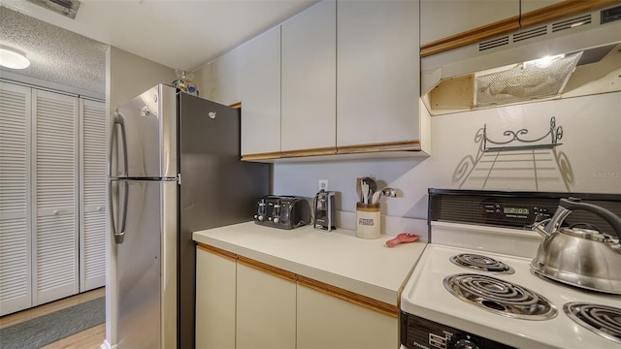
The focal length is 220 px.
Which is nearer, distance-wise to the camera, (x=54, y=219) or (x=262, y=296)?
(x=262, y=296)

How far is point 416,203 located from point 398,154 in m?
0.30

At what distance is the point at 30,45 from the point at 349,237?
272 cm

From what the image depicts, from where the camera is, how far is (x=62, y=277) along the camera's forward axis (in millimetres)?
2355

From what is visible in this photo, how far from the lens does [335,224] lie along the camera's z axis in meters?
1.46

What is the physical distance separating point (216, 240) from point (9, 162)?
8.29ft

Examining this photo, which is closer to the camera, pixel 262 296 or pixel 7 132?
pixel 262 296

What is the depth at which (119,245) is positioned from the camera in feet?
5.22

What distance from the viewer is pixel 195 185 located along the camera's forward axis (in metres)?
1.34

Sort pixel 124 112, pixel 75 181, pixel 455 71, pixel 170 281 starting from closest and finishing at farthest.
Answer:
pixel 455 71 < pixel 170 281 < pixel 124 112 < pixel 75 181

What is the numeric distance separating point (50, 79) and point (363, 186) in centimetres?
330

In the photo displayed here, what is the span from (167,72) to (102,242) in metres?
2.20

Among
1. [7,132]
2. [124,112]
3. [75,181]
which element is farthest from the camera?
[75,181]

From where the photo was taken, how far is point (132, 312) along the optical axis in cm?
144

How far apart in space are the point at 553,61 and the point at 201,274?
1.91 meters

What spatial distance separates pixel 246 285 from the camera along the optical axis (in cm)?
108

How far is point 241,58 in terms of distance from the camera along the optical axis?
1.64 metres

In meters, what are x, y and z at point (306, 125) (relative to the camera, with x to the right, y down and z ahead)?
(-0.03, -0.28, 1.27)

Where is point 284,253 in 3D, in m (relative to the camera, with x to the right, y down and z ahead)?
(-0.12, 0.36, 0.99)

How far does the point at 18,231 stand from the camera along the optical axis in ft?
6.98

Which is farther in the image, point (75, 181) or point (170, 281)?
point (75, 181)

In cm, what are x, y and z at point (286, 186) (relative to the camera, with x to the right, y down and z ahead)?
(-19, 10, 177)

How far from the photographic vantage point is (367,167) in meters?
1.40
